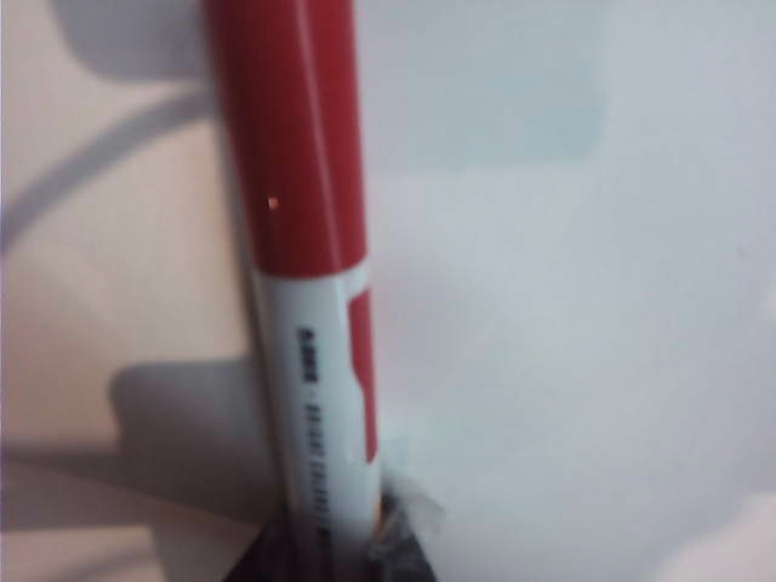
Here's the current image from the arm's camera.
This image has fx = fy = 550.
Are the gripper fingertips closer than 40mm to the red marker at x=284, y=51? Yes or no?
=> No.
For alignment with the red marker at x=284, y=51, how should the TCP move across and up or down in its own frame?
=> Left: 4mm, up: 72mm.
